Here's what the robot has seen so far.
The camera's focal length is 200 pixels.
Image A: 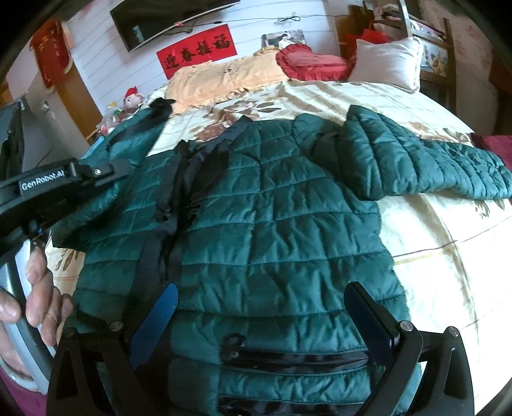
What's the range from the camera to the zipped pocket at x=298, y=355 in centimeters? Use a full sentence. Along the camera's viewing axis, the zipped pocket at x=298, y=355 is 11.6 centimetres out.
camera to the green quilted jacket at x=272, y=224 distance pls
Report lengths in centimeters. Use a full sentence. The camera sees the green quilted jacket at x=272, y=224 at a depth of 19.6 centimetres.
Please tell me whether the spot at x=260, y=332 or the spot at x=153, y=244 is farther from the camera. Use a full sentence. Comparing the spot at x=153, y=244 and the spot at x=260, y=332, the more distant object is the spot at x=153, y=244.
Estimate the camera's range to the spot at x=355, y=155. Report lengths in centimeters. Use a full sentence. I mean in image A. In camera coordinates, the spot at x=355, y=155 has a depth of 18.1 centimetres.
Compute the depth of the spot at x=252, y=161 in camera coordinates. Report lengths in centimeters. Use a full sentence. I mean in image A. The picture puts the spot at x=252, y=161 at a depth of 27.5 centimetres.
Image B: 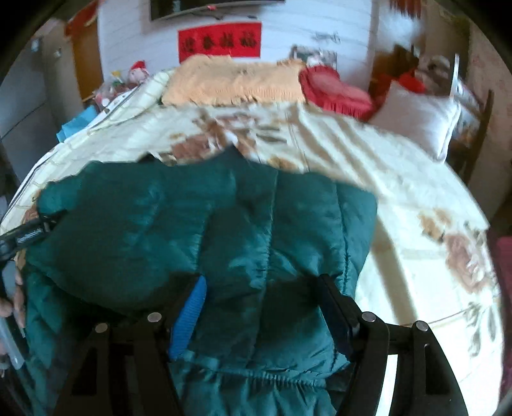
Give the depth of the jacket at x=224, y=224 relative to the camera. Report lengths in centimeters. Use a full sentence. Relative to the camera, the jacket at x=224, y=224 sits at a depth of 13.4 centimetres.
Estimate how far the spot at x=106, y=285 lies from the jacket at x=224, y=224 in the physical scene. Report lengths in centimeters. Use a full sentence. Taking depth into account, the jacket at x=224, y=224 and the spot at x=106, y=285 are 9.8 centimetres apart.
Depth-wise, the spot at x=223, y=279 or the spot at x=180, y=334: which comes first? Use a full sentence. Of the spot at x=223, y=279 and the spot at x=180, y=334, the lower depth value goes to the spot at x=180, y=334.
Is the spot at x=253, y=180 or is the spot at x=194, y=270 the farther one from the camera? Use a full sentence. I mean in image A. Ranking the spot at x=253, y=180 and the spot at x=194, y=270 by depth, the farther comes out as the spot at x=253, y=180.
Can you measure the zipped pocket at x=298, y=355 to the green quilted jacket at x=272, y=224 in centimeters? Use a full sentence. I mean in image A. The distance of the zipped pocket at x=298, y=355 from the green quilted jacket at x=272, y=224 is about 12.3 centimetres.
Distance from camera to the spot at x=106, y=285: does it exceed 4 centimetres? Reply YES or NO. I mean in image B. YES.
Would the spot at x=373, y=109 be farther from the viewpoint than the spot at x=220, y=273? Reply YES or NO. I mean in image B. YES.
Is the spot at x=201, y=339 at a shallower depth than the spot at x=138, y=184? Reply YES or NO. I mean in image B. YES.
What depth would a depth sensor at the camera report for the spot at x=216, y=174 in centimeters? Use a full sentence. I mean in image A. The spot at x=216, y=174 is at a depth of 27.4 centimetres.
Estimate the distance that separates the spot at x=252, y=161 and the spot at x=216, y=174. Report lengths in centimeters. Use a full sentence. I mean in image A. The distance of the spot at x=252, y=161 from the spot at x=216, y=174 is about 5.5 centimetres.
